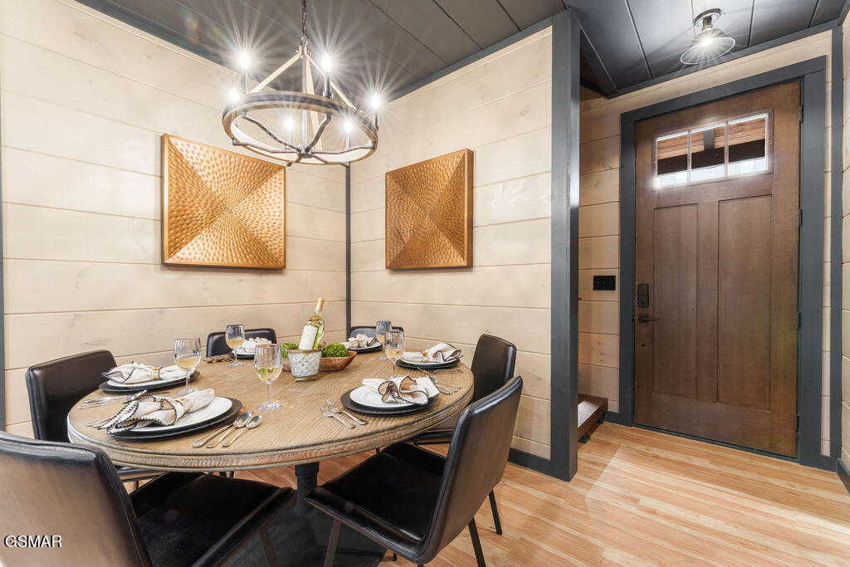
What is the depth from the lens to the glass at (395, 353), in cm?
133.5
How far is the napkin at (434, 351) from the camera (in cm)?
166.1
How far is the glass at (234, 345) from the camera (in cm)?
155.6
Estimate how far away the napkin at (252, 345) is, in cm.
182.0
